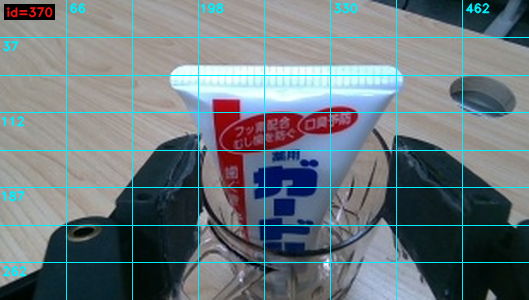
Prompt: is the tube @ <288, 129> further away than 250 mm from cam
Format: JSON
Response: {"result": false}

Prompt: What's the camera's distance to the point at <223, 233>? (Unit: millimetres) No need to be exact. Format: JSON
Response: {"result_mm": 124}

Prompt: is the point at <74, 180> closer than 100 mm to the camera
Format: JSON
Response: {"result": false}

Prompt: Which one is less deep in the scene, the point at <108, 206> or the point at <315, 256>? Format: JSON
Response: {"result": "point at <315, 256>"}

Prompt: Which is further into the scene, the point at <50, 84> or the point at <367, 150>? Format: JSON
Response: {"result": "point at <50, 84>"}

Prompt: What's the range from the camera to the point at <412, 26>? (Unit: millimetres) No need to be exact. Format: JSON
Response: {"result_mm": 367}

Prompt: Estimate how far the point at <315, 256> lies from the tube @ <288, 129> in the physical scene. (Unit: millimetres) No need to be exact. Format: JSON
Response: {"result_mm": 47}

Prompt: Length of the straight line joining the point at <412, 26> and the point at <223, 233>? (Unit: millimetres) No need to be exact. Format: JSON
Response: {"result_mm": 327}

